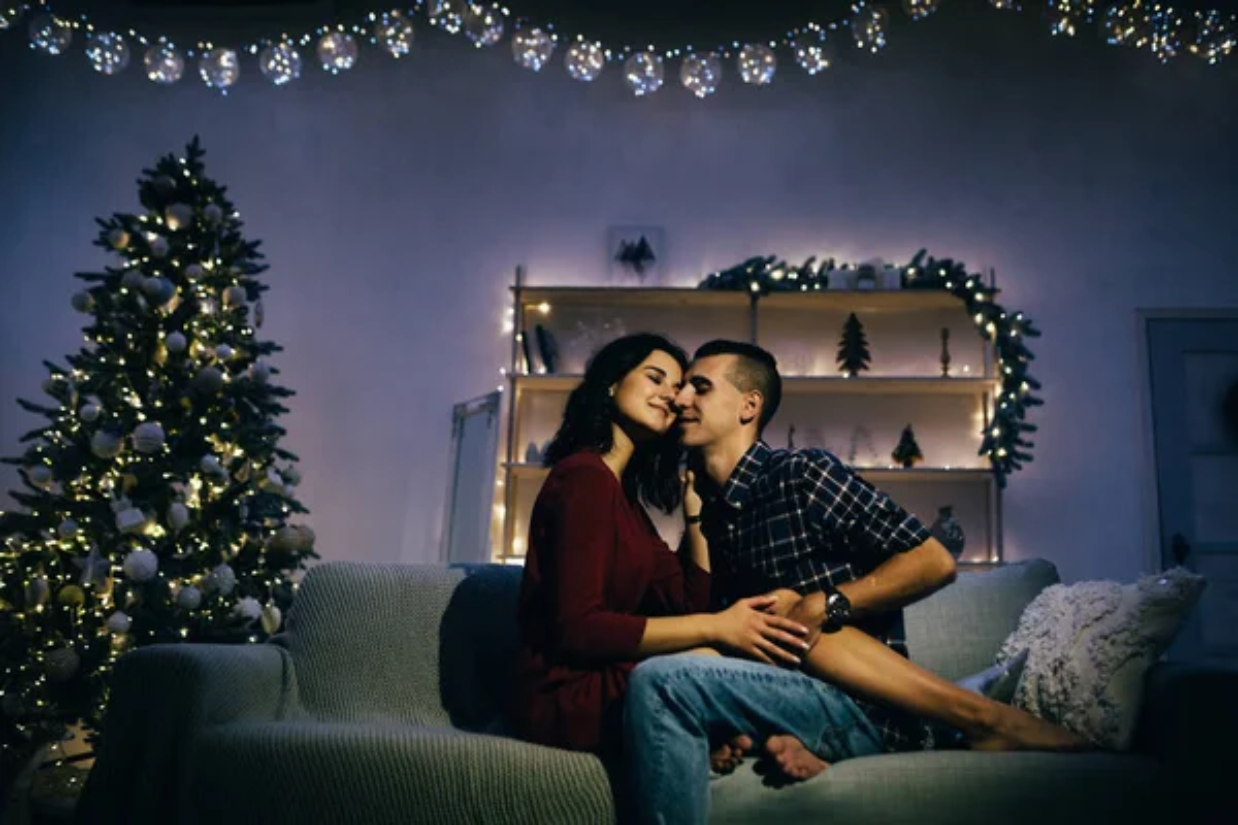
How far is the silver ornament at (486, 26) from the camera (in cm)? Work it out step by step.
Edge pixels: (481, 5), (481, 47)
Physical span ≈ 18.0 cm
Span in pixels = 47 - 5 = 42 px
Focal length ≈ 1010 px
Depth = focal length * physical span / span in pixels = 1010 * 18.0 / 42 = 432.9 cm
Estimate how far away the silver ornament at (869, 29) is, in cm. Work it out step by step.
Edge pixels: (872, 6), (872, 53)
Physical span ≈ 20.1 cm
Span in pixels = 53 - 6 = 47 px
Depth = focal length * physical span / span in pixels = 1010 * 20.1 / 47 = 431.9 cm
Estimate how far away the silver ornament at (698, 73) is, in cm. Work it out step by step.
Edge pixels: (702, 53), (702, 98)
Physical span ≈ 19.7 cm
Span in pixels = 98 - 53 = 45 px
Depth = focal length * physical span / span in pixels = 1010 * 19.7 / 45 = 442.2 cm
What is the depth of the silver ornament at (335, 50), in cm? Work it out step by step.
Edge pixels: (336, 31), (336, 73)
Physical span ≈ 17.9 cm
Span in pixels = 73 - 31 = 42 px
Depth = focal length * physical span / span in pixels = 1010 * 17.9 / 42 = 430.5 cm
